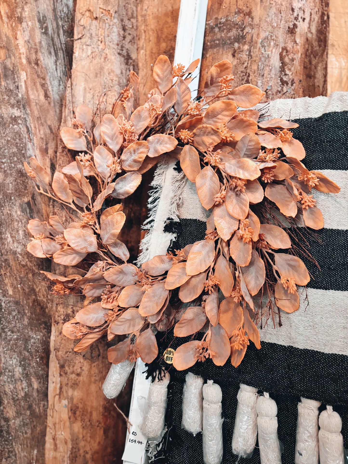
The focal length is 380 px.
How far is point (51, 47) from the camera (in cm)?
81.8
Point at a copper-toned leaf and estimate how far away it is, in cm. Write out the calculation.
Location: (254, 273)
Opposite edges: (252, 295), (255, 250)
Apparent size = √((255 - 252)² + (295 - 250)²) = 45 px
True size ≈ 7.3 cm
Distance = focal length × true size / apparent size = 380 × 7.3 / 45 = 61.6 cm
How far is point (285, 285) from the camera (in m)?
0.610
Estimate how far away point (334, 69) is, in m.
0.903
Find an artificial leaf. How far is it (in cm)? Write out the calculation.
Location: (207, 186)
Opposite edges: (207, 166), (207, 209)
Apparent size = 209 - 166 = 43 px
True size ≈ 7.1 cm
Distance = focal length × true size / apparent size = 380 × 7.1 / 43 = 62.7 cm
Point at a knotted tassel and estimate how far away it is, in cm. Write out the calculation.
Location: (245, 422)
Opposite edges: (243, 456), (247, 386)
Apparent size = √((247 - 243)² + (456 - 386)²) = 70 px
True size ≈ 12.0 cm
Distance = focal length × true size / apparent size = 380 × 12.0 / 70 = 65.1 cm
